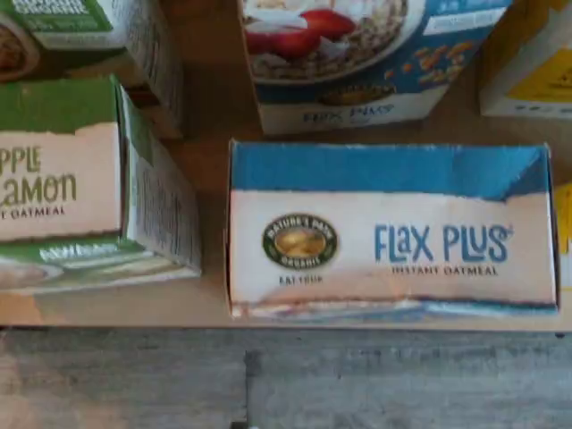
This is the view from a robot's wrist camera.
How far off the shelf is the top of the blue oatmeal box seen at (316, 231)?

It reaches 20.3 cm.

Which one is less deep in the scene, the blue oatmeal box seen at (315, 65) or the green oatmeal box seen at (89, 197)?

The green oatmeal box is the nearer one.

